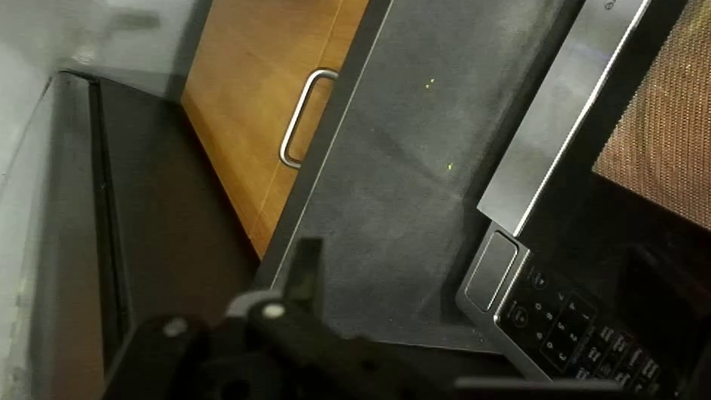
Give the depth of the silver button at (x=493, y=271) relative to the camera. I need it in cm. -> About 49.2 cm.
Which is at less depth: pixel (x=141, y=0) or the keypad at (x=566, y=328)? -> The keypad at (x=566, y=328) sits closer.
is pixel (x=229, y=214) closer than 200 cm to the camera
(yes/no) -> Yes
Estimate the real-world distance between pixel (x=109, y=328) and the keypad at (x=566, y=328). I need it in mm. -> roughly 372 mm
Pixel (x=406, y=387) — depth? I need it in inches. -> 3.4 in, roughly.
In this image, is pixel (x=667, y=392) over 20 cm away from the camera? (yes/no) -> Yes
